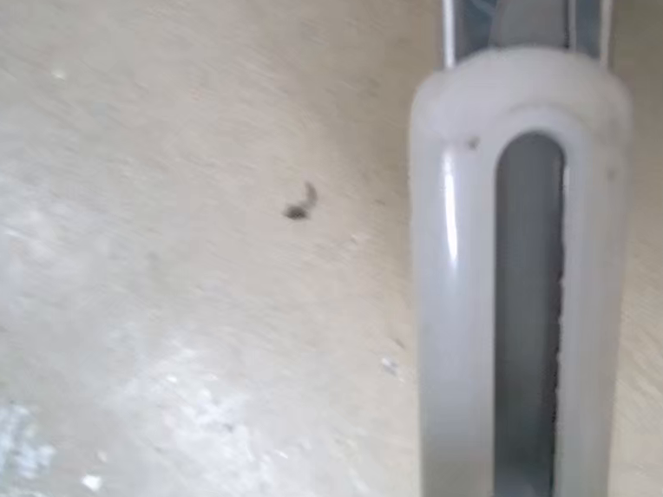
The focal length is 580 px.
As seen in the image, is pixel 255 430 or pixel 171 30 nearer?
pixel 171 30

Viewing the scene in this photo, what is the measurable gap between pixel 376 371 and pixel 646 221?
7.6 cm

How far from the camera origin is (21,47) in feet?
0.429

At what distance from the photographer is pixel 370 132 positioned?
0.130 meters

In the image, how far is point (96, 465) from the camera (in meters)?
0.151

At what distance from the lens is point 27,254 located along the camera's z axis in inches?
5.52

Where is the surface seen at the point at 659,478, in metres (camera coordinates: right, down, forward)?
(0.092, 0.063, 0.149)

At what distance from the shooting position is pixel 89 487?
0.153 m

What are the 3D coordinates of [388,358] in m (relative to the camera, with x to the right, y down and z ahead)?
(0.014, 0.025, 0.143)

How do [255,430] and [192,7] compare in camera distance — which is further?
[255,430]

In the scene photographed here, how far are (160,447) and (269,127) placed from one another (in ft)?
0.239

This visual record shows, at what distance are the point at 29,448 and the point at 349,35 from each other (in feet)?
0.351

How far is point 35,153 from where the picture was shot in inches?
5.33

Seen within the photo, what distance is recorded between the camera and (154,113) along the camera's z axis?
13.2 cm

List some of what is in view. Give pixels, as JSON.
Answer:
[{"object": "art knife", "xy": [519, 88]}]

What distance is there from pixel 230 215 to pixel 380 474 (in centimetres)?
7.0

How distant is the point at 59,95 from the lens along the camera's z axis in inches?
5.22

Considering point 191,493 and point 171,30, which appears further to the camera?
point 191,493
